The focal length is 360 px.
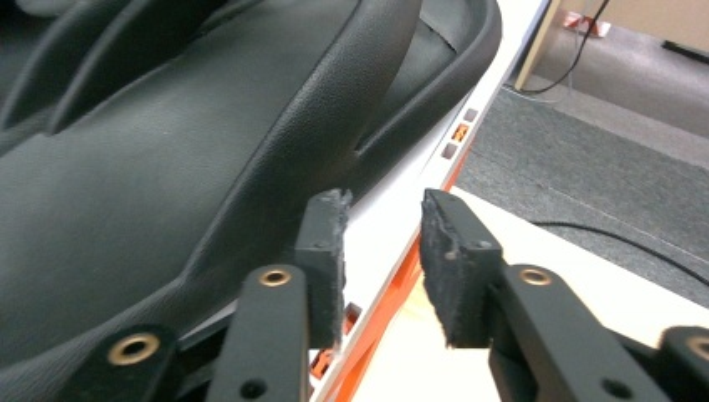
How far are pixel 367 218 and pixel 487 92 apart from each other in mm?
93

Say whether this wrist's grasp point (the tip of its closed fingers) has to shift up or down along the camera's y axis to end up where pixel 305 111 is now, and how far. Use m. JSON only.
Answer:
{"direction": "up", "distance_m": 0.035}

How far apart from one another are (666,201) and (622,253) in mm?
275

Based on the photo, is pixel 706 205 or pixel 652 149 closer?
pixel 706 205

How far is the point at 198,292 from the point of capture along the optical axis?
110 mm

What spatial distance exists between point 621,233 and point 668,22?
667 mm

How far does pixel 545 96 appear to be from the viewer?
1423mm

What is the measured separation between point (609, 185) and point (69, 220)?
1392mm

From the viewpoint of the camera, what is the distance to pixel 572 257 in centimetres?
31.6

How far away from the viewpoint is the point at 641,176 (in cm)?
118.5

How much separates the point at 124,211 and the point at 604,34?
2117 millimetres

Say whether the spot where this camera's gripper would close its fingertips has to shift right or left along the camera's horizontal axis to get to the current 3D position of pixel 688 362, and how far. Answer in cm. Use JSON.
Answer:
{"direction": "right", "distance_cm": 4.1}

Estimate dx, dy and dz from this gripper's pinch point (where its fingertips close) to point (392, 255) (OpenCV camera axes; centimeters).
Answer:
(0.5, 1.3, 1.7)

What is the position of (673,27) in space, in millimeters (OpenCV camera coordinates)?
(980, -530, 1112)

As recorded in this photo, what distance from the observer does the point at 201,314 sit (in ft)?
0.356

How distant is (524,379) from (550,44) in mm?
1856

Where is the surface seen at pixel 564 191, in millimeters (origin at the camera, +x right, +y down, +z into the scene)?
(671, -28, 1153)

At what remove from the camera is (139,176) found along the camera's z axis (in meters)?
0.154

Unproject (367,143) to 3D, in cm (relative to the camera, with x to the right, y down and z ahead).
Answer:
(0.5, -2.2, 13.9)

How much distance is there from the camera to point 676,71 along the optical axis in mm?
1511

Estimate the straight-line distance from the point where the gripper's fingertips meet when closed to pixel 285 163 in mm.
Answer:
36

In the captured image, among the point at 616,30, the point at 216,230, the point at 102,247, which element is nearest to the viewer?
the point at 216,230

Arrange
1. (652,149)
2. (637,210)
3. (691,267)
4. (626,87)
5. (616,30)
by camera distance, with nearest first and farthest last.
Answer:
(691,267)
(637,210)
(652,149)
(626,87)
(616,30)

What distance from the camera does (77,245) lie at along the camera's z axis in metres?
0.138

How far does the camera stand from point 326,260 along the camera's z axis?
7.2 centimetres

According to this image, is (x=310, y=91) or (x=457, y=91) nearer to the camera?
(x=310, y=91)

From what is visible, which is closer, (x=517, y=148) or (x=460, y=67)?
(x=460, y=67)
